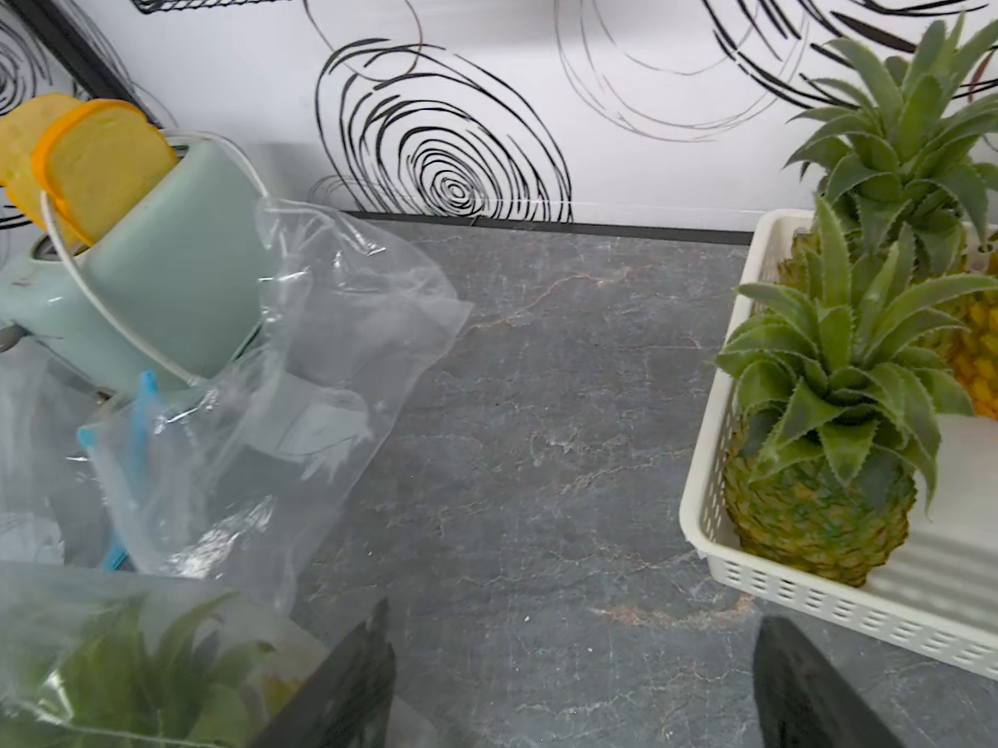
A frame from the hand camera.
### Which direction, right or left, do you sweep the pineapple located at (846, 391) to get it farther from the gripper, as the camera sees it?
right

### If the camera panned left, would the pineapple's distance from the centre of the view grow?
yes

